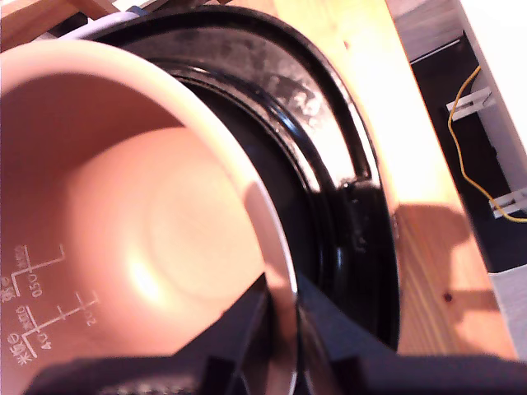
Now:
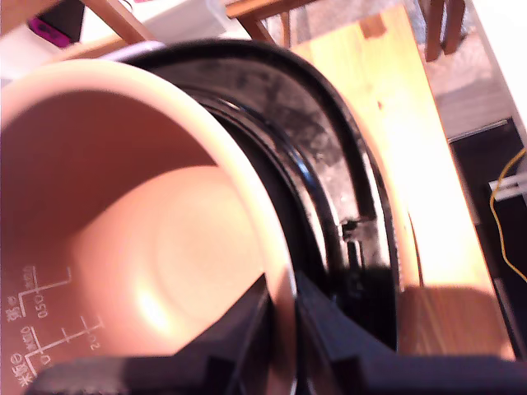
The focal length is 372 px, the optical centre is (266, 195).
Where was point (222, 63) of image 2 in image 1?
[202, 32]
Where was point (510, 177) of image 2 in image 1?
[466, 97]
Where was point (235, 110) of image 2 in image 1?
[223, 82]
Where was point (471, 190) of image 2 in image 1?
[430, 113]
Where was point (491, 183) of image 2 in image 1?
[448, 105]
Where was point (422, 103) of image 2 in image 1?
[389, 41]
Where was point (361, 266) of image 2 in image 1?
[362, 223]
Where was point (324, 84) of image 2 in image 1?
[311, 49]
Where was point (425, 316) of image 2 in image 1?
[404, 243]
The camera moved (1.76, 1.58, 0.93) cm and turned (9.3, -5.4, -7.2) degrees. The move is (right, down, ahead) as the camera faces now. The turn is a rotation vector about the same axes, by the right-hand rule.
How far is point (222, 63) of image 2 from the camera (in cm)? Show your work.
Match in image 1: (202, 32)
Lens distortion: small
Without the rotation = (202, 32) rotated by (-9.3, 5.4, 7.2) degrees = (256, 97)
Disparity in x = 256 - 222 = 34 px
Pixels from centre = 256 - 266 = -10 px
Depth = (focal length * move right - pixels from centre * move ahead) / disparity = (372 * 1.76 - (-10) * 0.93) / 34 = (654.72 - (-9.3)) / 34 = 664.02 / 34 = 19.5 cm
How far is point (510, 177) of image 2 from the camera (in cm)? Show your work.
Match in image 1: (466, 97)
Lens distortion: small
Without the rotation = (466, 97) rotated by (-9.3, 5.4, 7.2) degrees = (516, 184)
Disparity in y = 184 - 177 = 7 px, too small to triangulate
Estimated depth: about 84.5 cm
